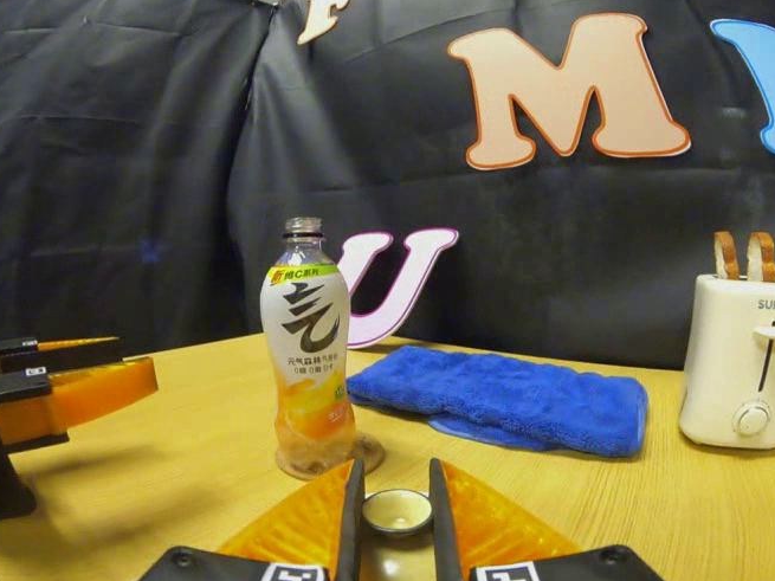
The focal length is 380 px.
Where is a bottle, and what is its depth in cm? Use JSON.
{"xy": [302, 299], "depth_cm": 23.7}
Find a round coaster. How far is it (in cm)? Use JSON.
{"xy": [366, 447], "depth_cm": 33.0}
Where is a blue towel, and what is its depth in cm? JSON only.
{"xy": [502, 400], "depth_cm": 36.9}
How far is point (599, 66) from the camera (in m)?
0.46
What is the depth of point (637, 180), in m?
0.50
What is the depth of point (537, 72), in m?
0.53
